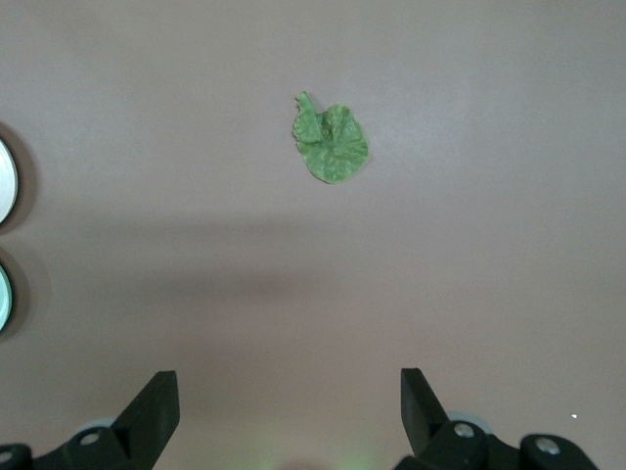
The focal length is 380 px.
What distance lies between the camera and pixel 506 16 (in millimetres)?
548

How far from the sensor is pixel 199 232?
0.620 metres

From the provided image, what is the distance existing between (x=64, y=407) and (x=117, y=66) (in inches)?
23.82

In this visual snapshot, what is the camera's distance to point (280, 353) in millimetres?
651

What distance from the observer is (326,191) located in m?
0.602

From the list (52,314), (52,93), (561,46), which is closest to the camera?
(561,46)

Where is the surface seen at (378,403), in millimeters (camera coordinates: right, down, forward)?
(110, 293, 660)

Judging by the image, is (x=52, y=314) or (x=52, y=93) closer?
(x=52, y=93)

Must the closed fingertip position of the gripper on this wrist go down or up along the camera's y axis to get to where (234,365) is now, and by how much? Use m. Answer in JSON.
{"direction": "down", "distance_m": 0.165}

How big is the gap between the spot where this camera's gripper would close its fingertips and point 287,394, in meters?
0.546

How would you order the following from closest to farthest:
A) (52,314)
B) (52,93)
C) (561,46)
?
(561,46) → (52,93) → (52,314)

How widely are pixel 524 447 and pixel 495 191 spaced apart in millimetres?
560

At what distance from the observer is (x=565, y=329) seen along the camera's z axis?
2.050 ft

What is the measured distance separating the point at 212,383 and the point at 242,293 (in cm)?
17.6

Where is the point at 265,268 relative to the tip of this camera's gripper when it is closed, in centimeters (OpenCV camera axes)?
(-7.1, -0.7, 46.3)

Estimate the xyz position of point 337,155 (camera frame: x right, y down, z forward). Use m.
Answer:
(0.035, -0.126, 0.589)

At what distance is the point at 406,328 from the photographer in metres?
0.635

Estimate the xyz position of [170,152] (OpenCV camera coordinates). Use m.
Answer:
(-0.230, -0.134, 0.600)

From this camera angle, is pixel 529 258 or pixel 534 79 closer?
pixel 534 79

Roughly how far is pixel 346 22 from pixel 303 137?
180 mm

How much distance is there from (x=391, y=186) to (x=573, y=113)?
0.293 meters

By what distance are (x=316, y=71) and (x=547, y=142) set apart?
0.369 m

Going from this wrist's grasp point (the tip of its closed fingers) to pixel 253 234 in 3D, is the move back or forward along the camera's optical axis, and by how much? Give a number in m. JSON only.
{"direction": "forward", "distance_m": 0.454}

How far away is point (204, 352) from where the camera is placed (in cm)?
65.6

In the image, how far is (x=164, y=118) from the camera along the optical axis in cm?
59.2

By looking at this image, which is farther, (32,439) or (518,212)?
(32,439)

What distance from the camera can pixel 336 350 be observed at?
646 millimetres
